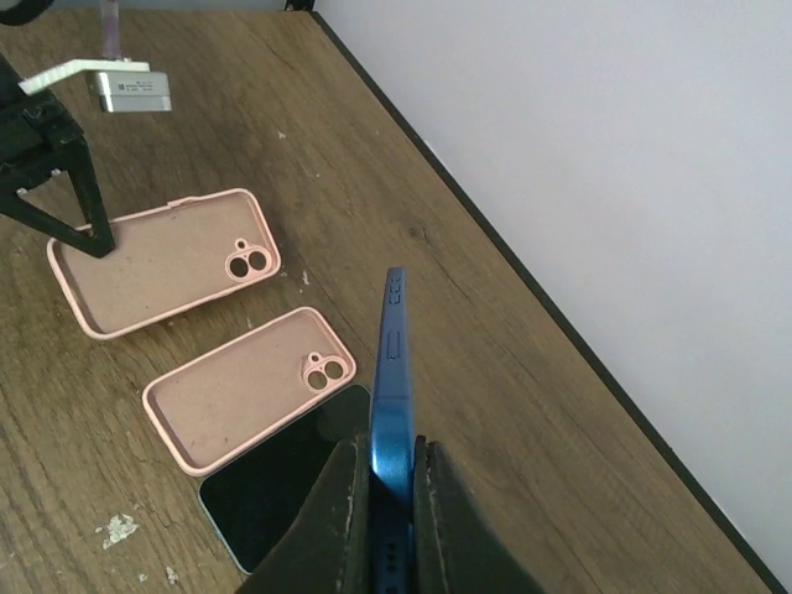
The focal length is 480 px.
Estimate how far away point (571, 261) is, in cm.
55.2
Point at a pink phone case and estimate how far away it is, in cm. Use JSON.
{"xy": [232, 396], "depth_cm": 35.8}
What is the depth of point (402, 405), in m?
0.09
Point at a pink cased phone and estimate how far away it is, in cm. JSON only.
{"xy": [188, 253], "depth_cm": 37.0}
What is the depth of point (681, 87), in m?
0.41
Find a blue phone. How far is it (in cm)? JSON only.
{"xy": [391, 430], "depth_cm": 8.5}
